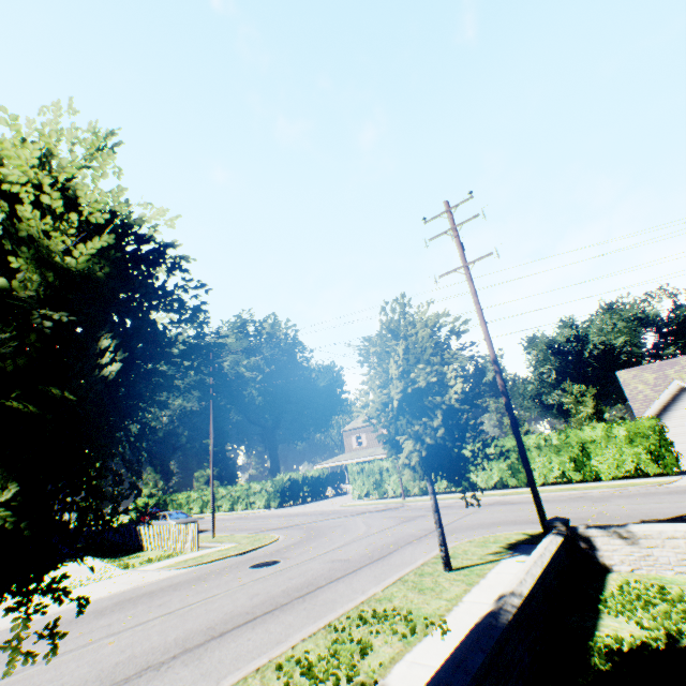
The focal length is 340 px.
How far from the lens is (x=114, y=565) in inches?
611

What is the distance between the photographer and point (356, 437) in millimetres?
46594

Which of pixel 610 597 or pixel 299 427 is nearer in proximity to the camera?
pixel 610 597

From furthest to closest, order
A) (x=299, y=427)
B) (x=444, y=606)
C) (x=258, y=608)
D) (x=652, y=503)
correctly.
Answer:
(x=299, y=427) > (x=652, y=503) > (x=258, y=608) > (x=444, y=606)

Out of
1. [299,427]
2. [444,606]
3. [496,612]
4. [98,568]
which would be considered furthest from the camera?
[299,427]

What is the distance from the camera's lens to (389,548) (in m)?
11.9

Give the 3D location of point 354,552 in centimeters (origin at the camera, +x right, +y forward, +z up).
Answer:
(39, 1202, -734)

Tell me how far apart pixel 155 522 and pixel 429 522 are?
21.4 m

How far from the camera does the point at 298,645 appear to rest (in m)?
5.72

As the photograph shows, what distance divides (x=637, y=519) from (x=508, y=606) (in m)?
10.0

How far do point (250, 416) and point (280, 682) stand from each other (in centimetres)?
6866

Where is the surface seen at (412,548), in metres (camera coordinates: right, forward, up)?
(2.29, 11.37, -6.80)

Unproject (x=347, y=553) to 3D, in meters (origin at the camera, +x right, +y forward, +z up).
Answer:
(0.17, 12.00, -7.37)

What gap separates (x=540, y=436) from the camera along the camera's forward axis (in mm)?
22172

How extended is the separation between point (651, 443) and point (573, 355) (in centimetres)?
5755

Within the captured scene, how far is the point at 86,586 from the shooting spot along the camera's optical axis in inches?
500

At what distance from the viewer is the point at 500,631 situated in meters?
3.87

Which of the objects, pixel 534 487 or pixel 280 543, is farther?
pixel 280 543

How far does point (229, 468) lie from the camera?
71.4 m

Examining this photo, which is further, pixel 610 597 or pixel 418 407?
pixel 418 407

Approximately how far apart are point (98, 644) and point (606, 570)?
35.5 feet

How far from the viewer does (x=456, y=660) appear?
332cm

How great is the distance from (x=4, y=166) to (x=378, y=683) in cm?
750
